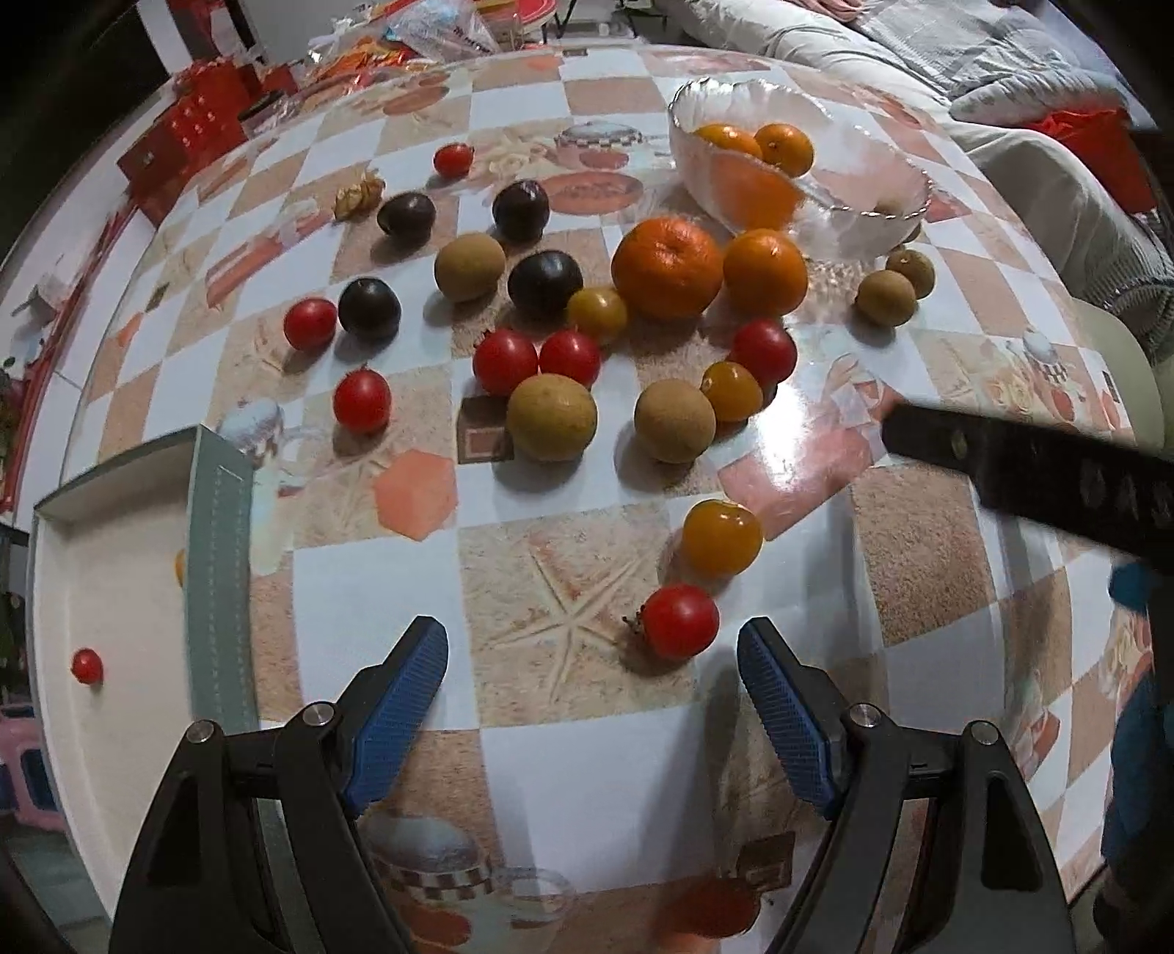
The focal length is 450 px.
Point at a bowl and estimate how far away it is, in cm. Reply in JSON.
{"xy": [866, 213], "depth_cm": 11.8}
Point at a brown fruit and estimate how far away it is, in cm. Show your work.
Location: (552, 417)
Opposite edges: (505, 418), (597, 418)
Size in the image = 597 - 505 = 92 px
True size ~ 2.7 cm
Distance = focal length * true size / size in the image = 450 * 2.7 / 92 = 13.2 cm
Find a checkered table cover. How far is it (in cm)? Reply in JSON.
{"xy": [588, 793], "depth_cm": 11.5}
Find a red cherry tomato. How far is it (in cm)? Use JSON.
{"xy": [679, 621], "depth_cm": 11.3}
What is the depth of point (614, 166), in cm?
19.0
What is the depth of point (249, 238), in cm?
19.1
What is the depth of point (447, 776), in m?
0.116
